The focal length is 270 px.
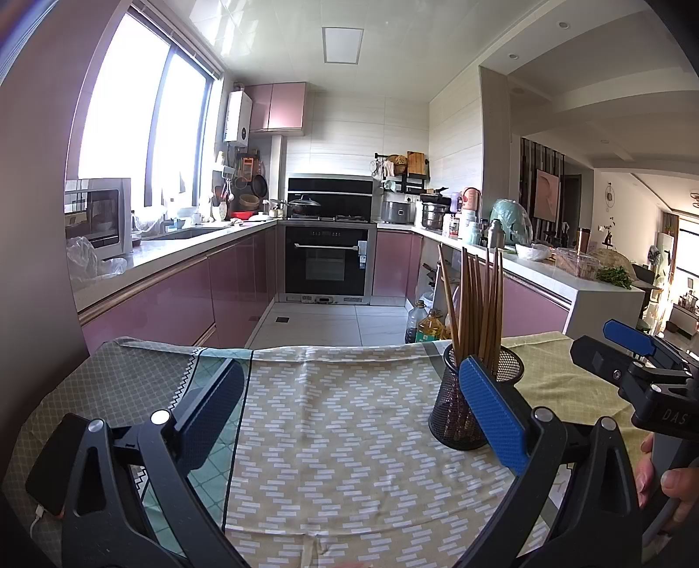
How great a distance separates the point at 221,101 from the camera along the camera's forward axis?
5.905 feet

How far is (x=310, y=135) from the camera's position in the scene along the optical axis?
2603 millimetres

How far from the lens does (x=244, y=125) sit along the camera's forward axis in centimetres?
214.3

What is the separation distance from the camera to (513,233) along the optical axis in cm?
149.9

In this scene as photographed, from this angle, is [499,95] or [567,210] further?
[567,210]

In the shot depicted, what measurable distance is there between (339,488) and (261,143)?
10.074ft

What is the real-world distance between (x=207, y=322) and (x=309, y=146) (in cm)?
231.4

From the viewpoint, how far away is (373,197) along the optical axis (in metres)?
2.748

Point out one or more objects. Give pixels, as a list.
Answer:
- holder [464, 408]
- dark phone [57, 463]

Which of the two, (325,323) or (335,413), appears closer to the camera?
(335,413)

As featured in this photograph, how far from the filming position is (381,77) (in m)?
2.042

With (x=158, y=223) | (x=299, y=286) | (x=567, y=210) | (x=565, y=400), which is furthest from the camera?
(x=567, y=210)

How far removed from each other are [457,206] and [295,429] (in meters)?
2.028

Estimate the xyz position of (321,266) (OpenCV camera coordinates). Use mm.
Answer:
(-271, -150, 2476)

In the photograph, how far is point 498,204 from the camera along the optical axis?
1.575 meters

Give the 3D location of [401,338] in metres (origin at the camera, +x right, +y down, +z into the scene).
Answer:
(0.385, 0.428, 2.013)

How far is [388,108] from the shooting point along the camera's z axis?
2560 millimetres

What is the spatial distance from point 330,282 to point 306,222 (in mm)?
602
